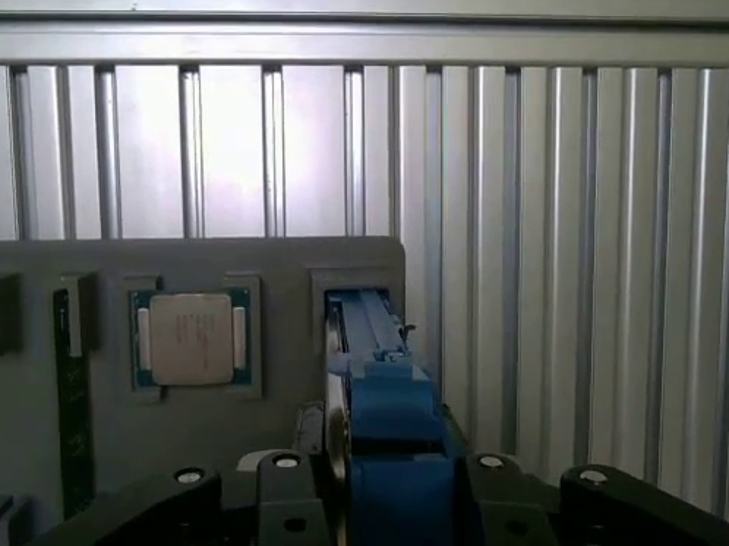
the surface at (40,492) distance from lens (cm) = 27.3
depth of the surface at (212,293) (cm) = 26.0
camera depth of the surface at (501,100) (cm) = 28.8
